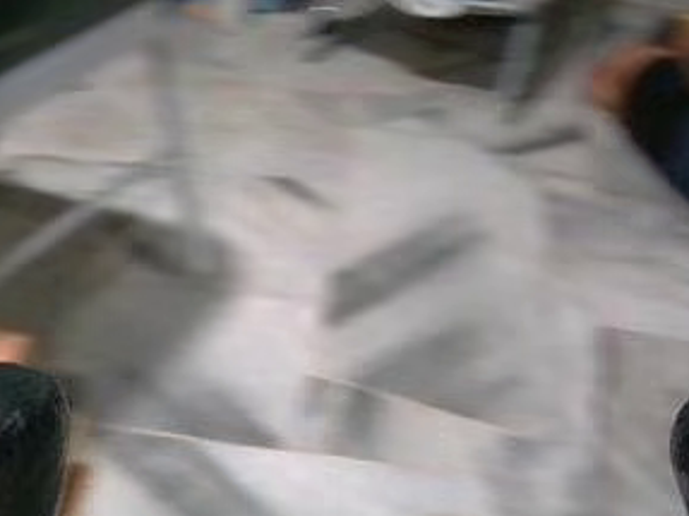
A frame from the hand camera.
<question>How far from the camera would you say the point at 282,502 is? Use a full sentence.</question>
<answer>The estimated depth of the point at 282,502 from the camera is 101.3 cm.</answer>
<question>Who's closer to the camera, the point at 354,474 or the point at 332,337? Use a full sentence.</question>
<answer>Between the point at 354,474 and the point at 332,337, the one closer to the camera is the point at 354,474.</answer>
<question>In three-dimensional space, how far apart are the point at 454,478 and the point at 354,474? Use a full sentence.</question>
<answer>Between the point at 454,478 and the point at 354,474, the distance is 11.3 cm.</answer>
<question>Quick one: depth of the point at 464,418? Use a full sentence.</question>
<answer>The point at 464,418 lies at roughly 115.3 cm from the camera.</answer>
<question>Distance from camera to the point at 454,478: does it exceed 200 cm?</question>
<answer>no</answer>
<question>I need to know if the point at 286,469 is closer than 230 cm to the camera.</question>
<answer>yes</answer>
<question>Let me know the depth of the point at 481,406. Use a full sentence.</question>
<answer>The estimated depth of the point at 481,406 from the camera is 117.2 cm.</answer>
